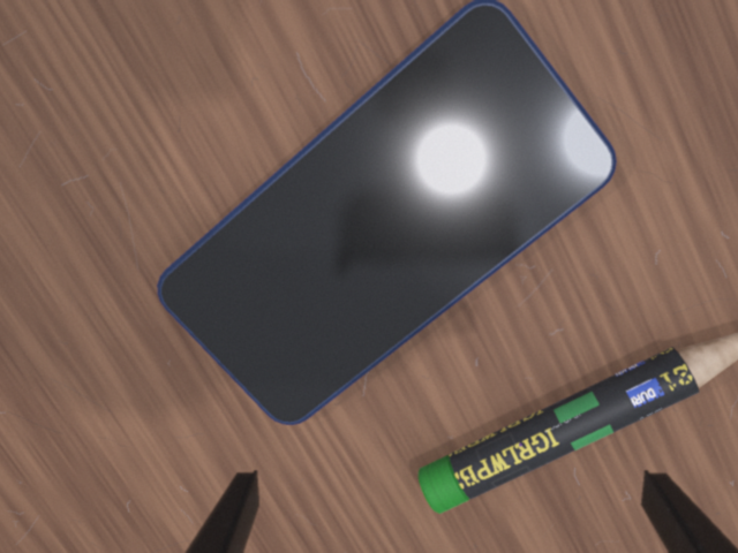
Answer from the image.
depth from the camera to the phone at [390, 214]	214 millimeters
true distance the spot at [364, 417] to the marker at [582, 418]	73 millimeters
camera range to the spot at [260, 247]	219 millimeters
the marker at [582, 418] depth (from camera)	219 millimeters
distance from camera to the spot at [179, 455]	249 millimeters
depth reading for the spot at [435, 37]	200 millimeters
